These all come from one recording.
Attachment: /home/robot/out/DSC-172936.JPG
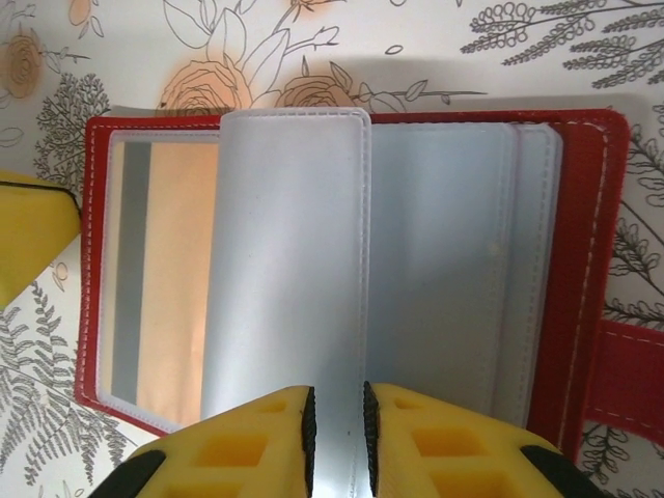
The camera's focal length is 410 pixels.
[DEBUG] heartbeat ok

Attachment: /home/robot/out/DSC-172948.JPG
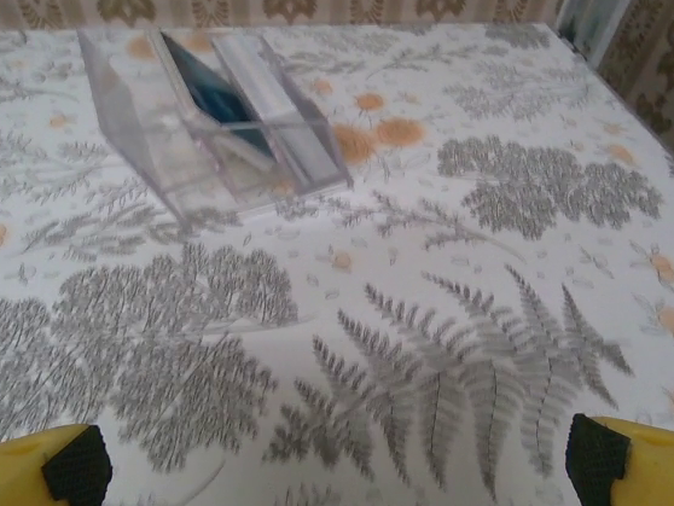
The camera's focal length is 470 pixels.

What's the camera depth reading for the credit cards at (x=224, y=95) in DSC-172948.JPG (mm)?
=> 266
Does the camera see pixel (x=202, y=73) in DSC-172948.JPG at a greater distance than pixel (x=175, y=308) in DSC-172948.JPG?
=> Yes.
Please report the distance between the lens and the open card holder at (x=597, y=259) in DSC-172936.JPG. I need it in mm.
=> 82
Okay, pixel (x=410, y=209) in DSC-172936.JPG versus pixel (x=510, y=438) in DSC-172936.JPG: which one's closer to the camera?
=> pixel (x=510, y=438) in DSC-172936.JPG
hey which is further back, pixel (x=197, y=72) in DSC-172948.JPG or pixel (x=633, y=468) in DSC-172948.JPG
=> pixel (x=197, y=72) in DSC-172948.JPG
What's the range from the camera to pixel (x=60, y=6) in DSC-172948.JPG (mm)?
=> 398
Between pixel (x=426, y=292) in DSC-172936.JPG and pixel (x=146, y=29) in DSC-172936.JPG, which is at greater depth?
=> pixel (x=146, y=29) in DSC-172936.JPG
